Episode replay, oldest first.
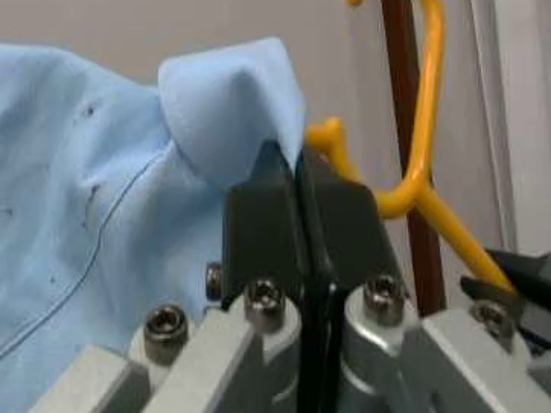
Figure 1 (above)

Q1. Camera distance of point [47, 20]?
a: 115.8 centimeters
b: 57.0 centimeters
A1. b: 57.0 centimeters

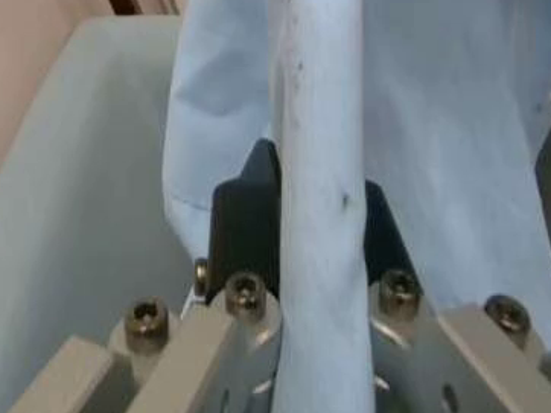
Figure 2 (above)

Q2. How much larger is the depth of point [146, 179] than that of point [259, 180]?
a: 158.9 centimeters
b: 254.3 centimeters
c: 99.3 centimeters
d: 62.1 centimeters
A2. d: 62.1 centimeters

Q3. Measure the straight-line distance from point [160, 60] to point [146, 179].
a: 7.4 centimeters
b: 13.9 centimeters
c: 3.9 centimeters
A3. b: 13.9 centimeters

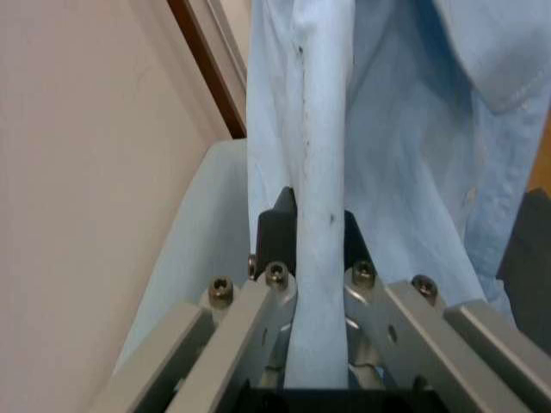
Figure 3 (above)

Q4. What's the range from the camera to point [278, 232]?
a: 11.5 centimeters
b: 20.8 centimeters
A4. a: 11.5 centimeters

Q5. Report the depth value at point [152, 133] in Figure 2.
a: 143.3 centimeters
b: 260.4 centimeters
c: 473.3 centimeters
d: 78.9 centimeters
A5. d: 78.9 centimeters

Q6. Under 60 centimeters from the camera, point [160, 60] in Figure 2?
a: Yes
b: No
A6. b: No

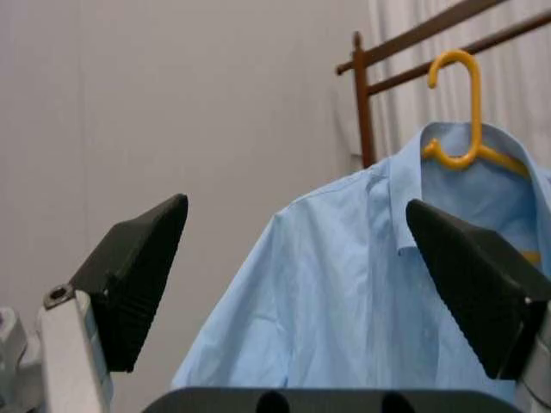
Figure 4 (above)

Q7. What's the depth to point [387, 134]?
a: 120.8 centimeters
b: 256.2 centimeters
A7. a: 120.8 centimeters

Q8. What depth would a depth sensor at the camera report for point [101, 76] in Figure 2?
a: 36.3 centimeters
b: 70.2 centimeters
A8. b: 70.2 centimeters

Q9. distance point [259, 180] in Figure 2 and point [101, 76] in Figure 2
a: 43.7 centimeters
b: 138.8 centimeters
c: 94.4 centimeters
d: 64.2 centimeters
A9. d: 64.2 centimeters

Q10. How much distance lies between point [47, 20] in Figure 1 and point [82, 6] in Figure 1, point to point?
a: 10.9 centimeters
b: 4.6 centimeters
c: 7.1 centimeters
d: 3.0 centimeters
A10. b: 4.6 centimeters

